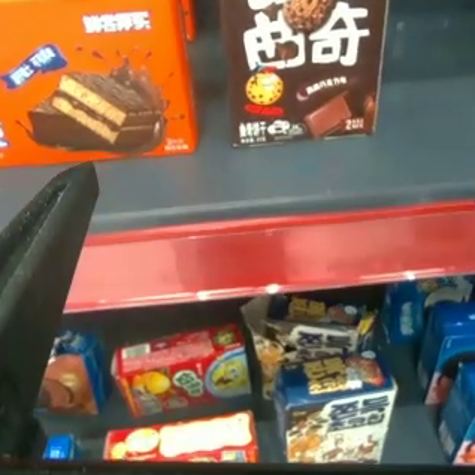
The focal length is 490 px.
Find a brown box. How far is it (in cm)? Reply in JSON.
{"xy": [303, 35], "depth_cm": 26.6}
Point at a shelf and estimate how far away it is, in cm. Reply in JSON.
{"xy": [444, 108], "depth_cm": 33.3}
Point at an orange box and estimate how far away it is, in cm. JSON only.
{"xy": [15, 64], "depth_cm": 26.7}
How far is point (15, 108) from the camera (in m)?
0.28
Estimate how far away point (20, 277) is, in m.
0.09
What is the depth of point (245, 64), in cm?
27.3
